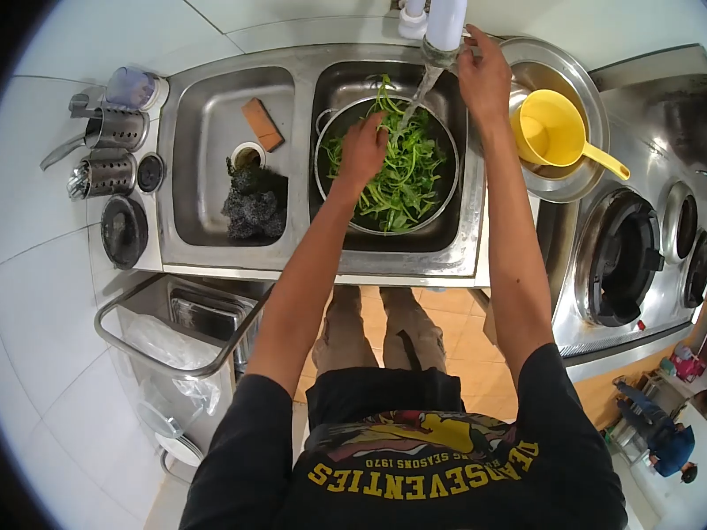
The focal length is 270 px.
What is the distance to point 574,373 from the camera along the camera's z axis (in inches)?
50.27

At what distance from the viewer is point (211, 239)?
63.6 cm

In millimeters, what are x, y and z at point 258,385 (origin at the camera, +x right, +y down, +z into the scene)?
(-89, 109, 220)

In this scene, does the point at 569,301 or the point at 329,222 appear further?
the point at 569,301

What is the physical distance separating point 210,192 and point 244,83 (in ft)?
1.011

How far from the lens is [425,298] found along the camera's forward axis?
51.33 inches

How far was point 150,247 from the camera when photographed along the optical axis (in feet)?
1.880

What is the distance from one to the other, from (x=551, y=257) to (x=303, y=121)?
2.045 ft

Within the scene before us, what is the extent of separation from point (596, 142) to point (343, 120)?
21.45 inches

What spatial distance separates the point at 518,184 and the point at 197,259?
662 mm

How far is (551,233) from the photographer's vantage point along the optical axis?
0.508 meters

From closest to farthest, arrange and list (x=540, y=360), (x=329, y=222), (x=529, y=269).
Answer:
1. (x=540, y=360)
2. (x=529, y=269)
3. (x=329, y=222)

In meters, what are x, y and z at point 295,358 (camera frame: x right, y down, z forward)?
(-0.064, 0.100, 0.275)

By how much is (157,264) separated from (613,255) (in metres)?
1.131

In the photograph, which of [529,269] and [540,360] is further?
[529,269]

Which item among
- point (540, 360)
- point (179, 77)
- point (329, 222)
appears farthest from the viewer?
point (179, 77)

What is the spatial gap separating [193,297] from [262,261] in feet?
1.545

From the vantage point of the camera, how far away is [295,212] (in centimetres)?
54.8

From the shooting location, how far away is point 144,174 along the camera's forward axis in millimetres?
501

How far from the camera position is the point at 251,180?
1.990 feet

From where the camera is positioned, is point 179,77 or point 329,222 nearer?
point 329,222

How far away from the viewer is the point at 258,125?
0.576m

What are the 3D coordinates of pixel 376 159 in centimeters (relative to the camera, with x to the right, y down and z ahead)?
(3.5, -17.1, 41.9)
